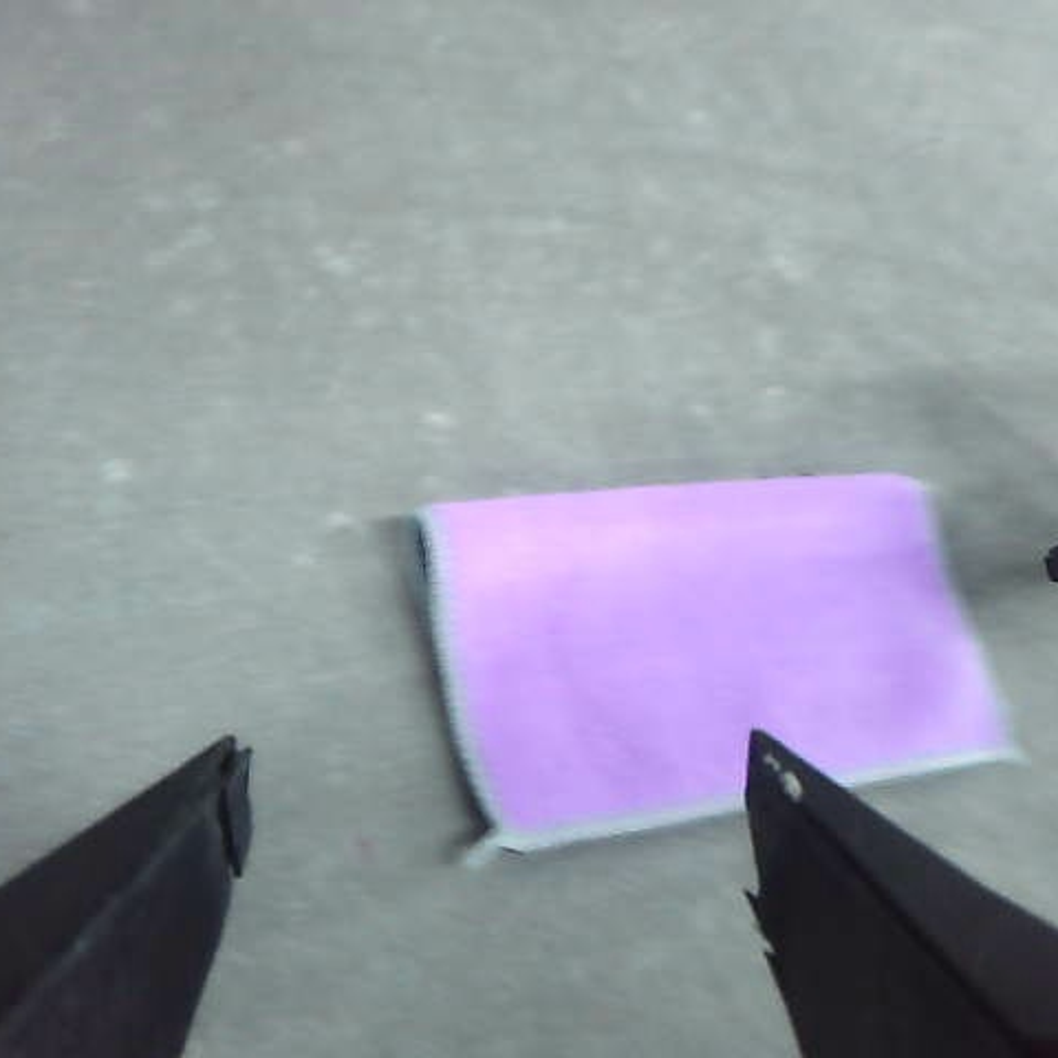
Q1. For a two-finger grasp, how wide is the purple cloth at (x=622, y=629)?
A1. 12.5 cm.

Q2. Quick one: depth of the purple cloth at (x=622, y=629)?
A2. 37.0 cm.

